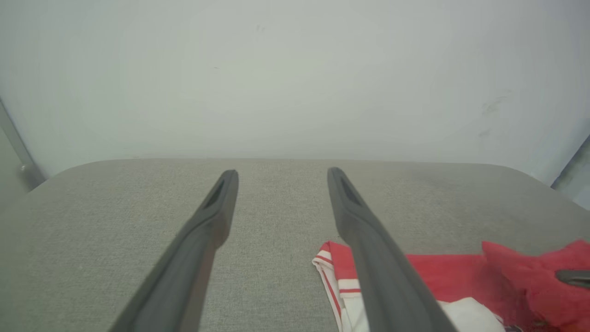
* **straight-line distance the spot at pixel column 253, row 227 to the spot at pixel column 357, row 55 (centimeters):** 49.5
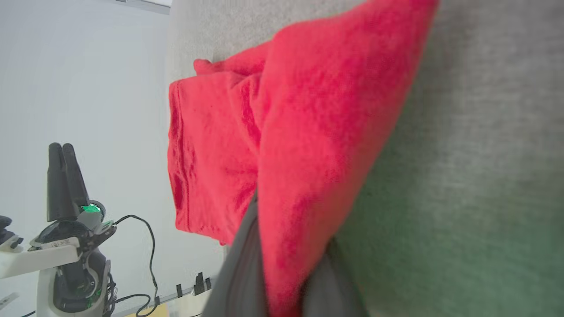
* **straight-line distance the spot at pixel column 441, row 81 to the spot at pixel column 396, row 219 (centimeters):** 5.6
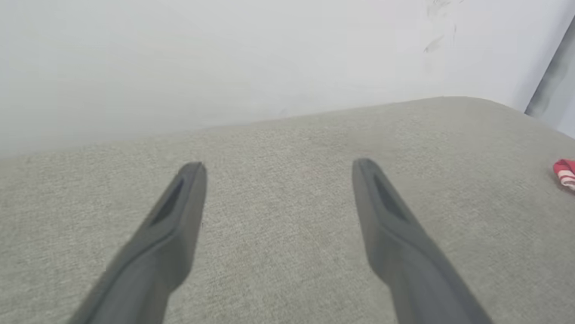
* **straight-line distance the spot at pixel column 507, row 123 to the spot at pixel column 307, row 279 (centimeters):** 39.7
